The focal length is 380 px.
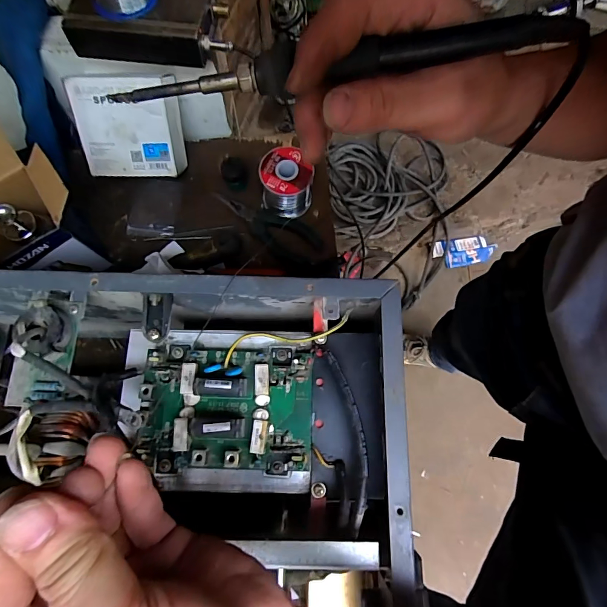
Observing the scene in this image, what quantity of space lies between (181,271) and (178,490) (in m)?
0.242

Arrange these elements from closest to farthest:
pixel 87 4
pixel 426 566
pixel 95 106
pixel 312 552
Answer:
pixel 312 552
pixel 87 4
pixel 95 106
pixel 426 566

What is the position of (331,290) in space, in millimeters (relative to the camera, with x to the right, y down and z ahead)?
(20, -9, 266)

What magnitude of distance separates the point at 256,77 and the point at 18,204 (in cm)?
32.4

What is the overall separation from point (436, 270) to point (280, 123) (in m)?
0.682

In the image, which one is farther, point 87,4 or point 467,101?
point 87,4

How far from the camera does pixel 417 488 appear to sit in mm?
1107

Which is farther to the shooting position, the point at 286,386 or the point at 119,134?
the point at 119,134

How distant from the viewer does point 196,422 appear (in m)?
0.250

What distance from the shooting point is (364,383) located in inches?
11.22

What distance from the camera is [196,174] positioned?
0.477 metres

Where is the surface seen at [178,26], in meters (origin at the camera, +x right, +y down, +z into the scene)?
(-0.118, -0.263, 0.360)

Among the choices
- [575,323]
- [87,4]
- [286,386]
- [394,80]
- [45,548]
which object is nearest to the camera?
[45,548]

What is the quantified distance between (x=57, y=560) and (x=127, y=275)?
0.585 feet

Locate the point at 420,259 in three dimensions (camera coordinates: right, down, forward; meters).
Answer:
(0.381, -0.143, 1.238)

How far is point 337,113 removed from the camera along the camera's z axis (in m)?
0.178

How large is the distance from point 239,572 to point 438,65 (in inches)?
9.49

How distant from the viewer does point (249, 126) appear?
1158mm

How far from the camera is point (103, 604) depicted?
0.382 ft

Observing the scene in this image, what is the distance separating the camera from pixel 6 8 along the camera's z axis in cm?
36.7

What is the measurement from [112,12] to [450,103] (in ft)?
1.162

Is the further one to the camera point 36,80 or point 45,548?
point 36,80

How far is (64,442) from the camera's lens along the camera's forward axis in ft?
0.924
